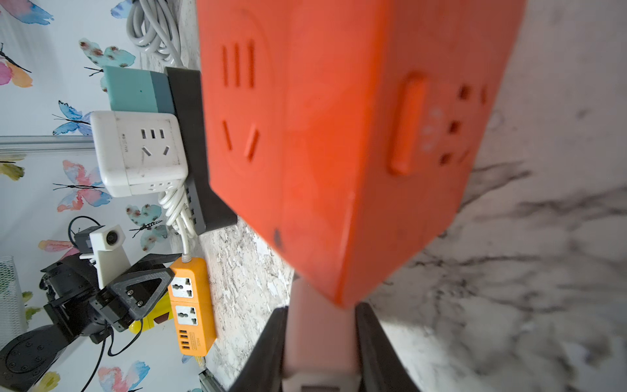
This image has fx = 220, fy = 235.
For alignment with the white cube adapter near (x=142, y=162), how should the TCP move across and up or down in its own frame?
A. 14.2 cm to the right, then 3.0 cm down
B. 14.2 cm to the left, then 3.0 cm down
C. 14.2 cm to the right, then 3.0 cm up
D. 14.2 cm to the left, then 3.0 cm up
D
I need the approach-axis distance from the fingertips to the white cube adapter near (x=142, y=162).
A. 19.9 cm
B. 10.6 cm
B
